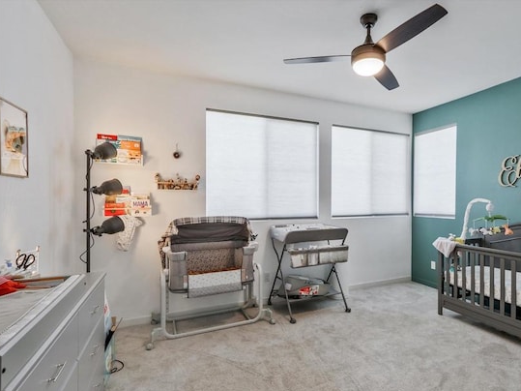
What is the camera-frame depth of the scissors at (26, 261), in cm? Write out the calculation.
Edges: (15, 260), (35, 260)
Real size across the view: about 11.8 cm
Size in the image = 35 - 15 = 20 px
Focal length: about 300 px
Distance from the camera = focal length * real size / size in the image = 300 * 11.8 / 20 = 177.0 cm
